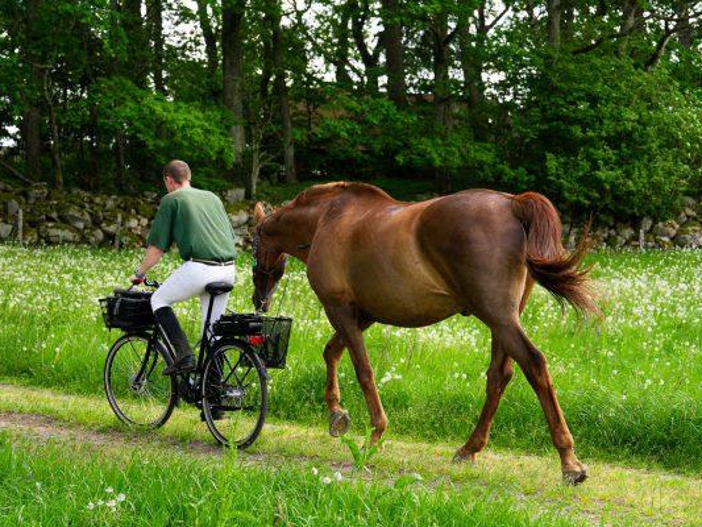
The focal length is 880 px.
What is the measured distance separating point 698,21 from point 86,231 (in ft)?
62.9

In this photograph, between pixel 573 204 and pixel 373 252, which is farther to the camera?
pixel 573 204

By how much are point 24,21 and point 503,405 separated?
69.8 feet

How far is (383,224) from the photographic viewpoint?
7.09m

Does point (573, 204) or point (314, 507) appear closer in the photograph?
point (314, 507)

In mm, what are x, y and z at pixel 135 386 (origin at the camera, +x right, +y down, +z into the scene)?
(-2026, 1155, 8269)

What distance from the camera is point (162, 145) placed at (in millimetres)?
22619

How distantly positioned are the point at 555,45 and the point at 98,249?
1422cm

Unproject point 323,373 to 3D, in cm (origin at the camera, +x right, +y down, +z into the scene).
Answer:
(-29, 115, 924)

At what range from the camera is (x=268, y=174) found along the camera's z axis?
96.3 feet

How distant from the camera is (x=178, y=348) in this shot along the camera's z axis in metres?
7.49

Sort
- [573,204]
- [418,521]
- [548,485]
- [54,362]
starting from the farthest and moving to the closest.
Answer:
1. [573,204]
2. [54,362]
3. [548,485]
4. [418,521]

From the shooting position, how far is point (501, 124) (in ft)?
87.2

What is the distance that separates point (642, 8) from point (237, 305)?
66.6 feet

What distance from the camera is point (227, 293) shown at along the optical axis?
25.1 feet

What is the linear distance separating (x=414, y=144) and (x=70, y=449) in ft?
63.2

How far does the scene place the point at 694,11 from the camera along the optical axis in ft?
101

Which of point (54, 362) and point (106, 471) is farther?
point (54, 362)

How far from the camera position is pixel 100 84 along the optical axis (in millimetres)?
22862

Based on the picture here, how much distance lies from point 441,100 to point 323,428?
19.6 metres

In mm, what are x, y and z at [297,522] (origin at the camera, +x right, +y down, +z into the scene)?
(-286, 1372, 4670)

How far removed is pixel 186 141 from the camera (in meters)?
22.4

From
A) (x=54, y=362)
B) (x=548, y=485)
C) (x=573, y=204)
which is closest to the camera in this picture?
(x=548, y=485)
